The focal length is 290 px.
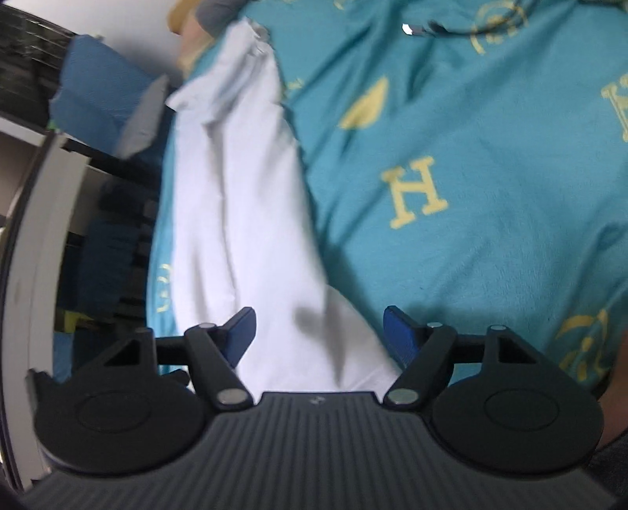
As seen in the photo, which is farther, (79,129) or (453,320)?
(79,129)

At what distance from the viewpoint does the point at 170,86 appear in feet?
3.125

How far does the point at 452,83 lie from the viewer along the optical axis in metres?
0.189

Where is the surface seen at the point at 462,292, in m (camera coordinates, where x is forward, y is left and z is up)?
(0.154, -0.085, -0.030)

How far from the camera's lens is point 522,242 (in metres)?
0.140

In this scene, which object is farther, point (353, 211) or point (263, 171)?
point (263, 171)

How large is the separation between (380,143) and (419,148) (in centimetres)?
3.2

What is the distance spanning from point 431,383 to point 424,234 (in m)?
0.133

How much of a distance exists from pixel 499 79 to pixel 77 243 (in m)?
1.724

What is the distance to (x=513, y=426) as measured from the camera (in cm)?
3.8

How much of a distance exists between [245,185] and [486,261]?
9.06 inches

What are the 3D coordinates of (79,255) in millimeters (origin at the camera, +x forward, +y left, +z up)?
(939, 1023, -65)

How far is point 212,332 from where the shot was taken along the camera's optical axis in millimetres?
93

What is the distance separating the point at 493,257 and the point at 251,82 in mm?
384

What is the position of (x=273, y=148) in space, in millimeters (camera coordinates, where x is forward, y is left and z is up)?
(275, 44, 91)

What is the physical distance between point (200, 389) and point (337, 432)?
0.116 feet

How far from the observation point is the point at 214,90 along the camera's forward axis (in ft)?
1.387

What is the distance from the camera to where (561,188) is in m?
0.131

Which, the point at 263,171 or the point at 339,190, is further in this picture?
the point at 263,171

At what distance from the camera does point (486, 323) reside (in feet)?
0.456

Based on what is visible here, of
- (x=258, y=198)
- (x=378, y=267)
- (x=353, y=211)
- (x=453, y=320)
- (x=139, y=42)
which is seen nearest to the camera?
(x=453, y=320)

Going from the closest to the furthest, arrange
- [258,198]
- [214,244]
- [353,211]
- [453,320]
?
1. [453,320]
2. [353,211]
3. [258,198]
4. [214,244]

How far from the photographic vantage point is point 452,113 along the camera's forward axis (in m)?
0.187
